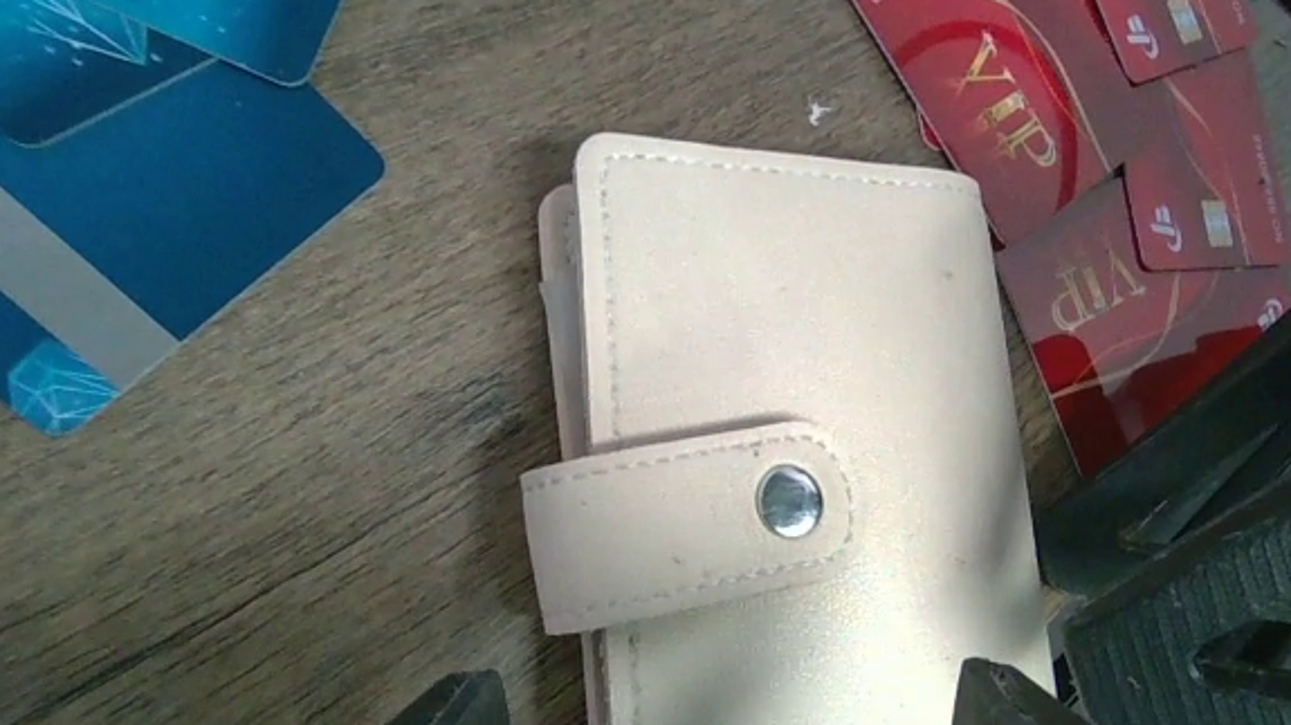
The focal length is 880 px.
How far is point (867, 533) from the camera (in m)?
0.127
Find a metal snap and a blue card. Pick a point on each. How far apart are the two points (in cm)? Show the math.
Metal snap: pixel (791, 499), depth: about 11.8 cm
Blue card: pixel (142, 223), depth: about 10.9 cm
Gap in the image plane: about 8.9 cm
Depth gap = 11.8 - 10.9 = 0.9 cm
Total distance = sqrt(gap in the image plane^2 + depth gap^2) = sqrt(8.9^2 + 0.9^2) = 8.9 cm
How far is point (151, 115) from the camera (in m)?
0.111
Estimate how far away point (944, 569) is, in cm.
13.2
